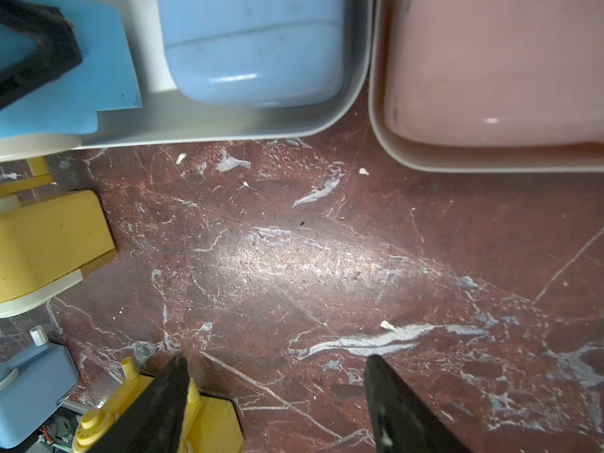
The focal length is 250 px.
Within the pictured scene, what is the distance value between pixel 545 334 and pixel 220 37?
8.50 inches

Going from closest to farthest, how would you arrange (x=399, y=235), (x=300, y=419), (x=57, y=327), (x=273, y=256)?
1. (x=399, y=235)
2. (x=273, y=256)
3. (x=300, y=419)
4. (x=57, y=327)

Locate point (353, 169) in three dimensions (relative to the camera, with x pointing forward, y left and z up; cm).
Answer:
(15.2, -2.9, 3.1)

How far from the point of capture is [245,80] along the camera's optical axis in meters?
0.07

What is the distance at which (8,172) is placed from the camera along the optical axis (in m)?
0.21

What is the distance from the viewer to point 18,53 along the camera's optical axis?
9.2 cm

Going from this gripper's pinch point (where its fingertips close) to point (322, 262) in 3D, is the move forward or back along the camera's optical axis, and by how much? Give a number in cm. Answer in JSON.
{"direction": "forward", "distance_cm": 8.2}

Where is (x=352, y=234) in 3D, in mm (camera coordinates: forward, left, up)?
(166, -31, -5)

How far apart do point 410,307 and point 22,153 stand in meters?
0.23

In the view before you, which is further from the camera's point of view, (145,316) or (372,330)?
(145,316)

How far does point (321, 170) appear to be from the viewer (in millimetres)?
156

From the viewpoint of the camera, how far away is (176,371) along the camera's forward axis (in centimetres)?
8.2

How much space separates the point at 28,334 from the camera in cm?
30.2

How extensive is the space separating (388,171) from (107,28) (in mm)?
171

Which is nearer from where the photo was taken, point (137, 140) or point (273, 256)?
point (137, 140)

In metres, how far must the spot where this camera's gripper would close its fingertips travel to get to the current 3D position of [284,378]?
0.15

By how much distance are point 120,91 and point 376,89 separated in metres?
0.14

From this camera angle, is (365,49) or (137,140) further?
(137,140)

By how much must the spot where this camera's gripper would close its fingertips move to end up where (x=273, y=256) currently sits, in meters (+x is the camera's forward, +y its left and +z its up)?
(0.088, 0.012, 0.029)

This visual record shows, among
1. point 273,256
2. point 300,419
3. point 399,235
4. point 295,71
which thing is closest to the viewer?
point 295,71

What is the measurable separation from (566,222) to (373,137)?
10.2cm

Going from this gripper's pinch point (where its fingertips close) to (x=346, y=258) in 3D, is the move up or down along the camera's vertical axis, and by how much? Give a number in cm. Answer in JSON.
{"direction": "up", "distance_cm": 3.0}

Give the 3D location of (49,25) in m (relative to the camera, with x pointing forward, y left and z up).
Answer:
(0.101, 0.113, 0.084)

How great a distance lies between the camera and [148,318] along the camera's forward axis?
0.774 ft

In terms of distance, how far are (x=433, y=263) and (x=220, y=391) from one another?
0.23m

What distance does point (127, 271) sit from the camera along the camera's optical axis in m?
0.22

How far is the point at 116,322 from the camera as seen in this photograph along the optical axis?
250 mm
